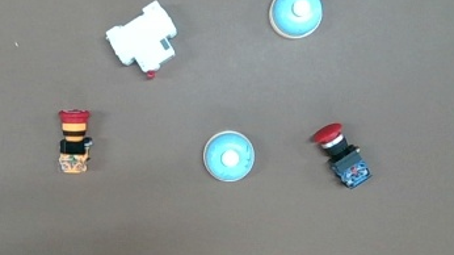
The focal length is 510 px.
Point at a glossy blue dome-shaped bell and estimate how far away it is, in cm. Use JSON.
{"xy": [297, 9], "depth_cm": 60.6}
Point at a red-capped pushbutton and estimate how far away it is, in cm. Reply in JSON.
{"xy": [328, 137], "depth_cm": 61.9}
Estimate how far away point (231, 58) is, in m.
0.65
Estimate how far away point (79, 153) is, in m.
0.63
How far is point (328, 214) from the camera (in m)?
0.66
